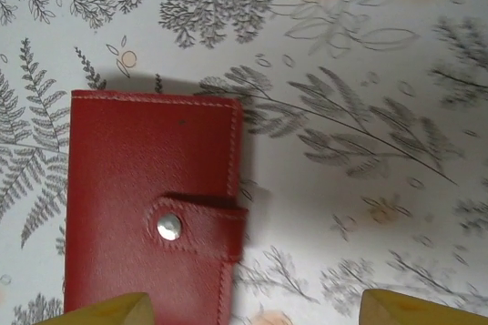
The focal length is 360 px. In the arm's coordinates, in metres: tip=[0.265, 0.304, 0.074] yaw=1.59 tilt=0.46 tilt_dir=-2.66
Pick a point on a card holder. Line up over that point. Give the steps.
Card holder: at (149, 218)
Where the gripper would land: (285, 251)
Error right in the image ~ -0.052 m
Error up in the image ~ 0.017 m
Image right, in the arm's axes = (cos(yaw), sin(yaw)) = (cos(1.59), sin(1.59)) = (-0.019, 1.000)
Image up, in the arm's axes = (-sin(yaw), cos(yaw)) = (-1.000, -0.019)
Move = error right * image right + error up * image up = -0.052 * (-0.019, 1.000) + 0.017 * (-1.000, -0.019) = (-0.016, -0.052) m
Goal = tip + move = (0.265, 0.304) + (-0.016, -0.052) = (0.249, 0.252) m
Distance to move = sqrt((-0.016)**2 + (-0.052)**2) = 0.054 m
Lined up before the move (within 0.02 m)? 0.054 >= 0.02, so no
